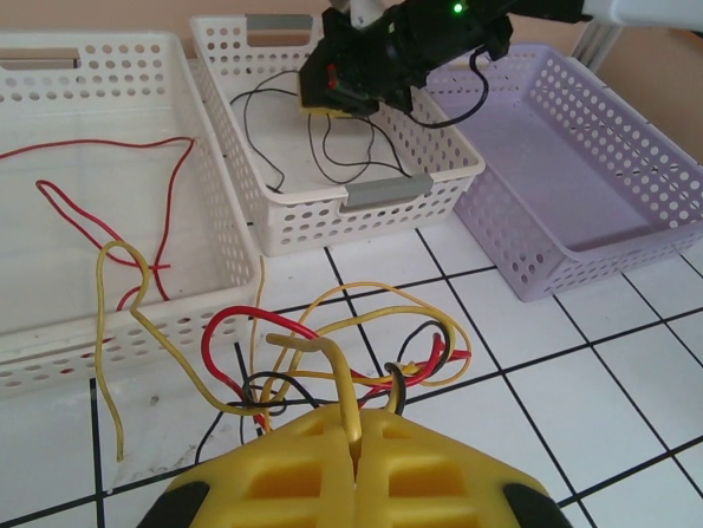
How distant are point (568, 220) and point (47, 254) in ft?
1.685

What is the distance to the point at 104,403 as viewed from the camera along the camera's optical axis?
0.307 metres

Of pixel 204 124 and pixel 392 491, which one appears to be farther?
pixel 204 124

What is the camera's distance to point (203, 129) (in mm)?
387

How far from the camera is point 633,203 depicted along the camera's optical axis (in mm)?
563

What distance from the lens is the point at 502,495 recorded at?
0.202 feet

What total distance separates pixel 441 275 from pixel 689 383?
237 mm

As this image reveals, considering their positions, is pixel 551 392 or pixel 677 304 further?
pixel 677 304

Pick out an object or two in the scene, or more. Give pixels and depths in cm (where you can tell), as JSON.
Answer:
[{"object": "red cable", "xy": [105, 142]}, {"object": "purple basket", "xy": [584, 260], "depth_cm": 37.9}, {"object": "tabletop", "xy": [631, 402], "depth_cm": 39.2}, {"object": "yellow cable", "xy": [343, 384]}]

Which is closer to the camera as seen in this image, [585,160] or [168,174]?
[168,174]

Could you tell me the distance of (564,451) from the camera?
13.78 inches

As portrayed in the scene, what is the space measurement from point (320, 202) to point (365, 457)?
305 mm

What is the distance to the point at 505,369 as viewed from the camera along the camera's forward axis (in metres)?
0.386

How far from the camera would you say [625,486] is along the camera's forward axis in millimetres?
343

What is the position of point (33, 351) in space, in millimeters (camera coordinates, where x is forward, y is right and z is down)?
(251, -174, 48)

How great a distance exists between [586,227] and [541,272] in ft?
0.539

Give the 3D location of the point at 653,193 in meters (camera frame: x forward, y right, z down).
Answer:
(0.541, 0.351, -0.082)

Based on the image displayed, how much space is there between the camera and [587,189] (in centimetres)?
57.2
